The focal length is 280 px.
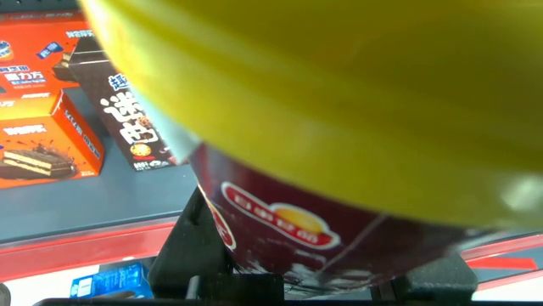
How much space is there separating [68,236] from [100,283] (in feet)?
1.10

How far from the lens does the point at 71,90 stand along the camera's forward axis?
1.377ft

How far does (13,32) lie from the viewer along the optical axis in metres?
0.36

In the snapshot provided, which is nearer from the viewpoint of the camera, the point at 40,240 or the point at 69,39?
the point at 40,240

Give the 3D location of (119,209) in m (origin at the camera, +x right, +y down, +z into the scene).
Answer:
(-0.164, 0.060, 0.309)

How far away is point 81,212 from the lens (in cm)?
30.6

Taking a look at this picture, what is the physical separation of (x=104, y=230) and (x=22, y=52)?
27.4cm

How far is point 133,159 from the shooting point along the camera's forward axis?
319mm

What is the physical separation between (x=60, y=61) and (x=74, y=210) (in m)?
0.22

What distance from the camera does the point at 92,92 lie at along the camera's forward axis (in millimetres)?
245

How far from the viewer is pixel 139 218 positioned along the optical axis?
0.30m

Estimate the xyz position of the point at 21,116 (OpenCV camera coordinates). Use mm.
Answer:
(-225, -35, 258)

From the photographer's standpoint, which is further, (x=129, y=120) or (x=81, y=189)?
(x=81, y=189)

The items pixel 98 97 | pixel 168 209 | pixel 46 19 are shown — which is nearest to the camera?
pixel 98 97

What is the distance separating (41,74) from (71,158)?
0.617 ft

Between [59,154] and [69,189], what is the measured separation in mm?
48

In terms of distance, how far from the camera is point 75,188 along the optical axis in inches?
12.75

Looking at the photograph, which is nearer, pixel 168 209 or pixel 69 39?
pixel 168 209

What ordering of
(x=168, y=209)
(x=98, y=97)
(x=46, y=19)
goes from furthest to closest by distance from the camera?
(x=46, y=19) > (x=168, y=209) > (x=98, y=97)

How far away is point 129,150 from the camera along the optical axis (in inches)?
12.07

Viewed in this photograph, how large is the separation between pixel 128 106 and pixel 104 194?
12.0cm

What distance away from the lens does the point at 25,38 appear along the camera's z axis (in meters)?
0.36

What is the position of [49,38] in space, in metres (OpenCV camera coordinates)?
(-0.285, -0.150, 0.369)
